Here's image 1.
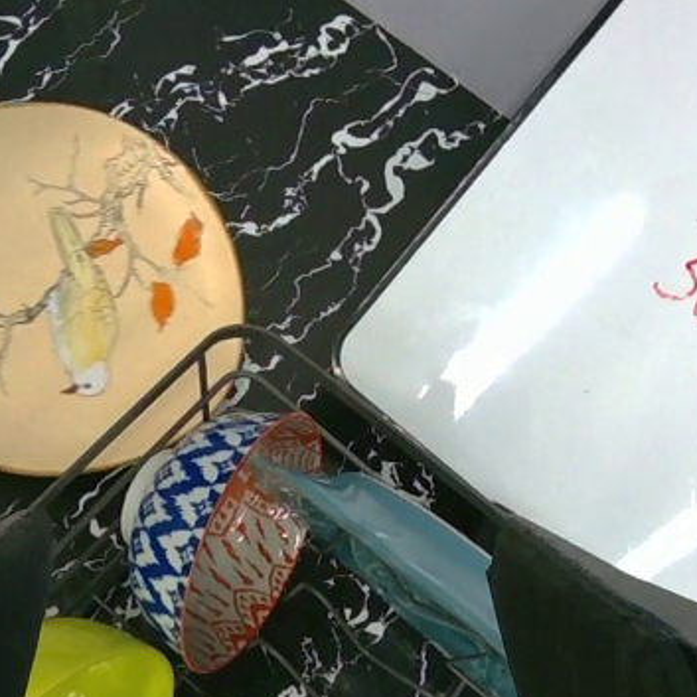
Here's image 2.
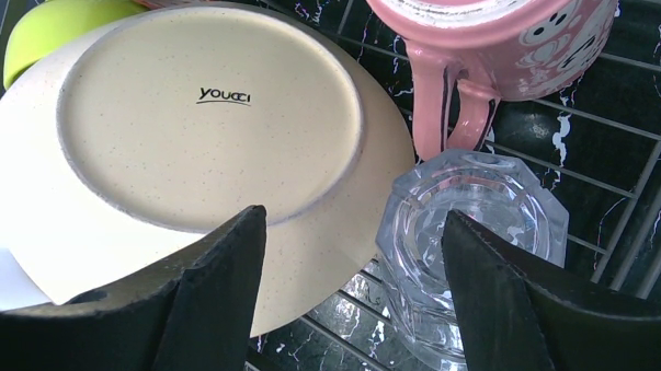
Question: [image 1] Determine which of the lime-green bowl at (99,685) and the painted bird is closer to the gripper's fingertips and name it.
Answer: lime-green bowl

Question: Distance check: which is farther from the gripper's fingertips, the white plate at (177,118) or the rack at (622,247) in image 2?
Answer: rack

